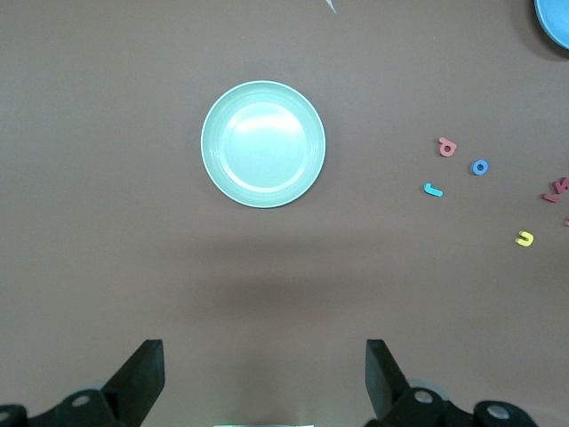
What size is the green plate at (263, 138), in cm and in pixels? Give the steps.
Actual size ≈ 19.7 cm
Edges: (263, 81), (263, 207)
Apparent size = 207 − 81 = 126 px
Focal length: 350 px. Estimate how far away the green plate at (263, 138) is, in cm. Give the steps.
Distance from the camera = focal length × actual size ÷ apparent size = 350 × 19.7 ÷ 126 = 54.7 cm
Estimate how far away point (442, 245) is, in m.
0.60
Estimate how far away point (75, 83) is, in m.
0.55
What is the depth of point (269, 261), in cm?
60.0
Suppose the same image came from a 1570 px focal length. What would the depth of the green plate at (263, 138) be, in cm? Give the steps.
Distance from the camera = focal length × actual size ÷ apparent size = 1570 × 19.7 ÷ 126 = 245.5 cm
